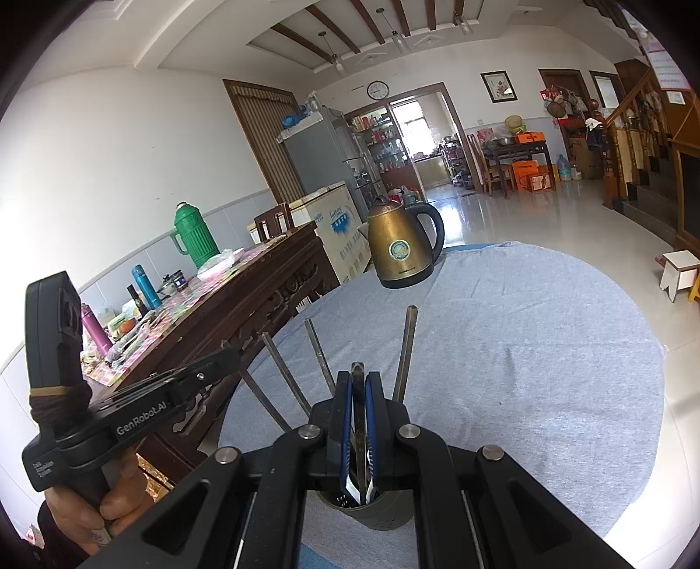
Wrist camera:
The spot at pixel (353, 204) is how far from the camera? I need it in feet.
Approximately 8.7 feet.

How much distance lies between the spot at pixel (276, 167) and the spot at pixel (245, 118), point to point? I need it in feet.
Approximately 2.3 feet.

Say the depth of the spot at pixel (245, 118). I need it in feet.
Approximately 7.0 feet.

what is distance of the spot at pixel (215, 310) to the camera
I need it in feet.
Approximately 1.9 feet.

Distance of the spot at pixel (339, 236) from the lens? I need it in feet.
Approximately 7.2 feet.

Which sits further from the lens, the spot at pixel (423, 453) or the spot at pixel (332, 169)?
The spot at pixel (332, 169).

